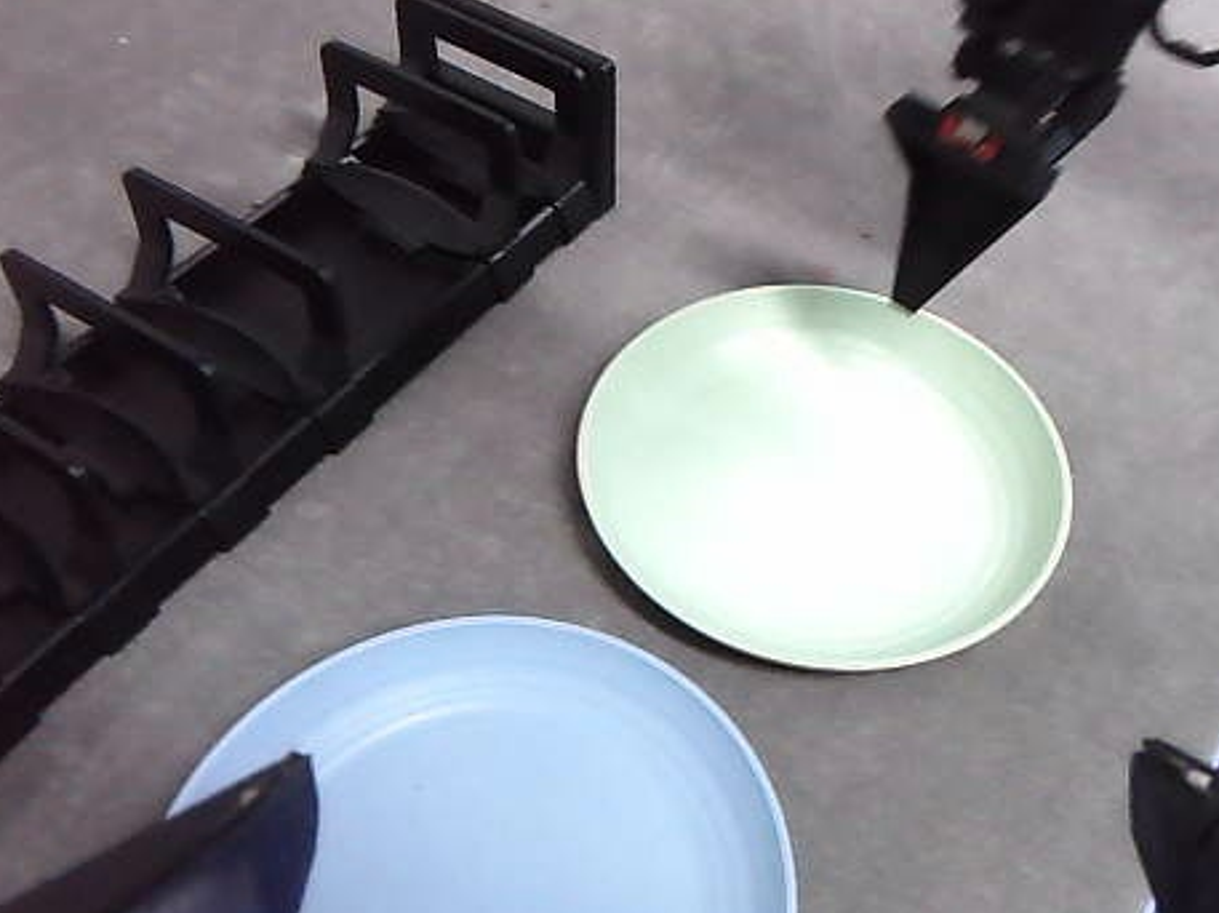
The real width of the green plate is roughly 7.9 inches.
